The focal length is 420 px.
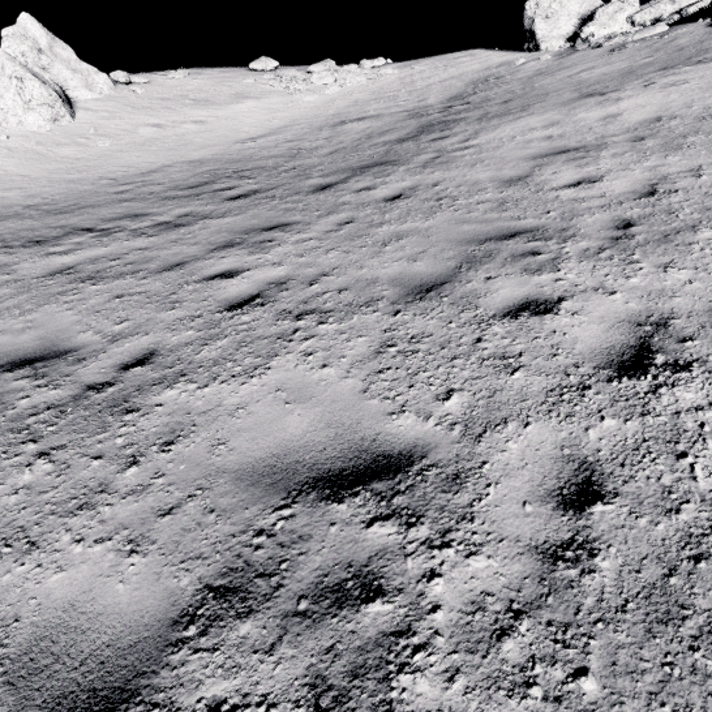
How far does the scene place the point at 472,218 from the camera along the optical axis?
6.20 m

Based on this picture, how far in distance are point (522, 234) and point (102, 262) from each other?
669cm

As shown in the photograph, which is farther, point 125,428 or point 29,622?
point 125,428

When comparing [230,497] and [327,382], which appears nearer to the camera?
[230,497]

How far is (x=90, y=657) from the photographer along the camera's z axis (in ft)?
6.85

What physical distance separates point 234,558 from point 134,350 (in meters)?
3.00

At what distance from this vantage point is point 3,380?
14.8ft

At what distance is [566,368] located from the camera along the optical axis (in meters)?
3.15

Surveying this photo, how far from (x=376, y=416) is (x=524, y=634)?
1627mm

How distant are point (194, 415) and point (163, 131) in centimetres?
1816

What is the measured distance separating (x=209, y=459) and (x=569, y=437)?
8.18 feet

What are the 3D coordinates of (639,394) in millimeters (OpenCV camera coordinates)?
(1996, 270, 2813)

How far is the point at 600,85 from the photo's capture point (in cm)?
1129

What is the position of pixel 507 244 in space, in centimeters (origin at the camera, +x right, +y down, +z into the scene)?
(193, -141, 517)

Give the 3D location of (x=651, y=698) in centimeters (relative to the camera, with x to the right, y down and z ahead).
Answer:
(117, 136, 158)

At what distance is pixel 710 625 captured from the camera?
1.73 metres

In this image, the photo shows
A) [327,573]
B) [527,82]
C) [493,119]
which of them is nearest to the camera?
[327,573]

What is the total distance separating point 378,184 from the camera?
8778 mm

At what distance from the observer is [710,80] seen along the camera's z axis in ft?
30.4

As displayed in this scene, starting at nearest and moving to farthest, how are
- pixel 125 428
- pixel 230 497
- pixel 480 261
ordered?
pixel 230 497 < pixel 125 428 < pixel 480 261

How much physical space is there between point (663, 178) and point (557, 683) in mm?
7091

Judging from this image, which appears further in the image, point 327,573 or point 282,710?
point 327,573

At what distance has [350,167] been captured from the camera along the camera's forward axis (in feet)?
34.4
